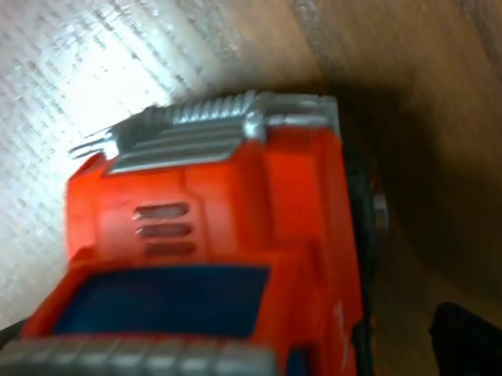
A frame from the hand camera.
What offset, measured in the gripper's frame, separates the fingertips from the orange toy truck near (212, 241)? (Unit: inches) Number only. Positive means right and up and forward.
-0.3, 1.6, -0.9
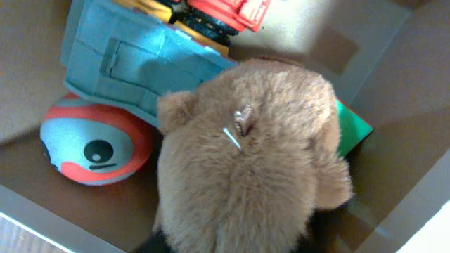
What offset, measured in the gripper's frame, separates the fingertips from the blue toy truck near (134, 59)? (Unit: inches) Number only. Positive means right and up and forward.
-1.5, 2.2, 1.2
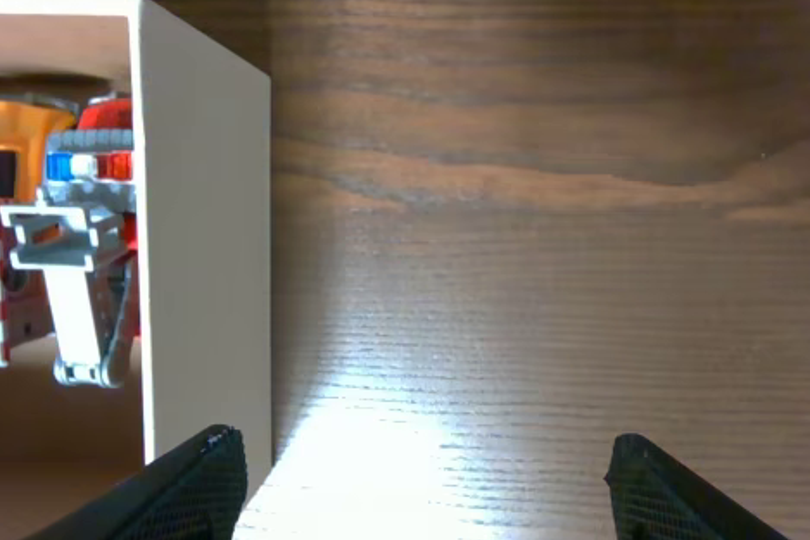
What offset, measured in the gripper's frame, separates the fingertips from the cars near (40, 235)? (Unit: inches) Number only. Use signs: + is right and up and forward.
-4.8, 0.3, 3.6
